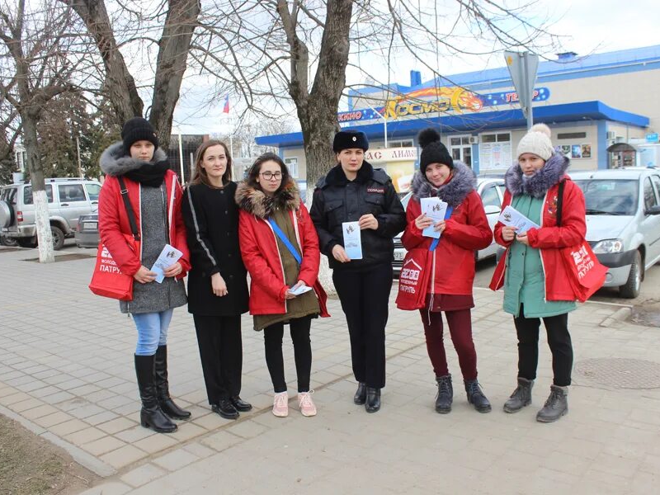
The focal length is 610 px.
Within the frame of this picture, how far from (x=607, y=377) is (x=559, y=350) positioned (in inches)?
45.9

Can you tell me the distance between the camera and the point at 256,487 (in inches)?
129

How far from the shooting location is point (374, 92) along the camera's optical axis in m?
9.31

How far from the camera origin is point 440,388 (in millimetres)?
4350

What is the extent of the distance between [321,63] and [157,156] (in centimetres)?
436

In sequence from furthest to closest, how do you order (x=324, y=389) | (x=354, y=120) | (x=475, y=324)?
(x=354, y=120) → (x=475, y=324) → (x=324, y=389)

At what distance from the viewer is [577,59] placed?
6.68 meters

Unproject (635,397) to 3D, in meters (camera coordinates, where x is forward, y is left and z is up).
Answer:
(4.41, -2.20, -1.08)

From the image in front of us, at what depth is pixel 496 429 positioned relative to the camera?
394cm

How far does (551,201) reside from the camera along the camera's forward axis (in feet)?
12.9

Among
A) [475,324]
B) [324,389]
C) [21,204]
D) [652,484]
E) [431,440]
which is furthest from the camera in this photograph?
[21,204]

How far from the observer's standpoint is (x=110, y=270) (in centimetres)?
387

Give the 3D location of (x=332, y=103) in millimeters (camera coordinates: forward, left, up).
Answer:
(8025, -38, 1902)

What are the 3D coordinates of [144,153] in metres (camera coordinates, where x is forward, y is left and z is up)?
(3.93, 1.20, 0.61)

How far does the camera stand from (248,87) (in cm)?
909

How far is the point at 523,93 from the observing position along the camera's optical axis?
738cm

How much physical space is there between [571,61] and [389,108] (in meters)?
2.78

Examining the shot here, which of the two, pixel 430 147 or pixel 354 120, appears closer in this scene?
pixel 430 147

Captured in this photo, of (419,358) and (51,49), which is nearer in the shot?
(419,358)

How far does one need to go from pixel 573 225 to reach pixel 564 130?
2594 centimetres

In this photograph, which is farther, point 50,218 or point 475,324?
point 50,218

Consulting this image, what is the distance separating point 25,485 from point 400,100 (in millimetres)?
6528

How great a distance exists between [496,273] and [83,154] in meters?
42.3
